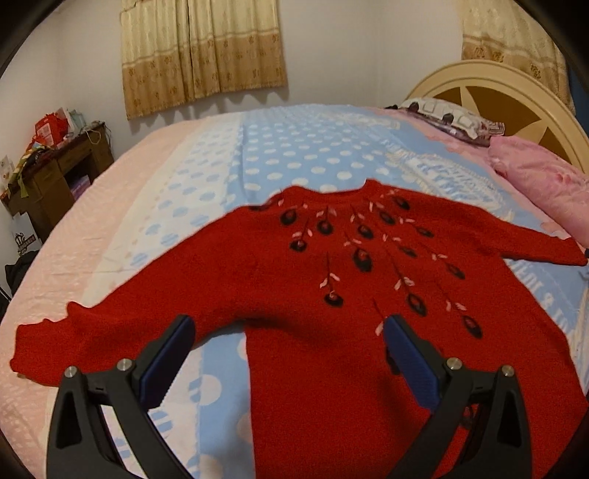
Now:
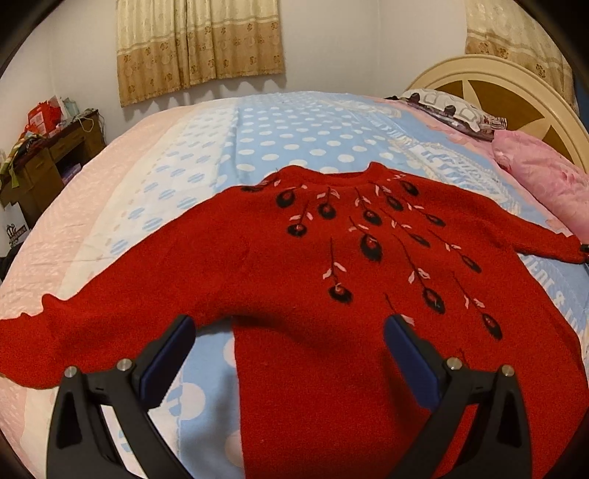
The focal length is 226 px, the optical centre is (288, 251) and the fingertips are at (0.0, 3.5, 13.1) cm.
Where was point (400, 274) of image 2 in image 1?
[388, 282]
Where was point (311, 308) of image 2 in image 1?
[310, 313]
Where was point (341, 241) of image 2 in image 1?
[336, 255]
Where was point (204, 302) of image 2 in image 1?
[219, 308]
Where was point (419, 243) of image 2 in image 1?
[407, 253]
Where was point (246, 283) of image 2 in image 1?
[255, 292]
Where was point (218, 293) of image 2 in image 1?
[231, 301]
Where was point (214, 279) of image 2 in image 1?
[227, 288]
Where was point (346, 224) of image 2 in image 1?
[342, 239]
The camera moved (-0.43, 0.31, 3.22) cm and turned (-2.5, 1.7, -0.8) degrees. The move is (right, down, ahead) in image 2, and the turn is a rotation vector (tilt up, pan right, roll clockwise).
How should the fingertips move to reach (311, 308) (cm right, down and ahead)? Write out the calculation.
In image 1: (310, 313)
Lens distortion: too large to triangulate
Depth ≈ 14.0 cm
Right of the camera = (x - centre x) · depth / focal length = (311 - 288) · 14.0 / 226 = 1.4 cm
Down from the camera = (y - centre y) · depth / focal length = (308 - 251) · 14.0 / 226 = 3.5 cm
Offset = (right, down, depth) - fingertips = (1.4, 3.5, 14.0) - (0.0, 3.5, 13.1) = (1.4, 0.0, 0.9) cm
If I closed now, would that point be between the fingertips? maybe
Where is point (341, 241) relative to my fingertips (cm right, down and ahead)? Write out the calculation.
In image 1: (336, 255)
Lens distortion: small
Without the rotation = (336, 255) rotated by (2.5, -1.7, 0.8) degrees = (329, 246)
Disparity in x = 329 - 341 = -12 px
Pixels from centre = 329 - 288 = 41 px
Depth = (focal length · move right - pixels from centre · move ahead) / disparity = (226 · (-0.43) - 41 · 3.22) / (-12) = (-97.18 - 132.02) / (-12) = -229.2 / (-12) = 19.1 cm
Right of the camera = (x - centre x) · depth / focal length = (341 - 288) · 19.1 / 226 = 4.5 cm
Down from the camera = (y - centre y) · depth / focal length = (241 - 251) · 19.1 / 226 = -0.8 cm
Offset = (right, down, depth) - fingertips = (4.5, -0.8, 19.1) - (0.0, 3.5, 13.1) = (4.5, -4.3, 6.0) cm
If I closed now, would that point be between the fingertips? no
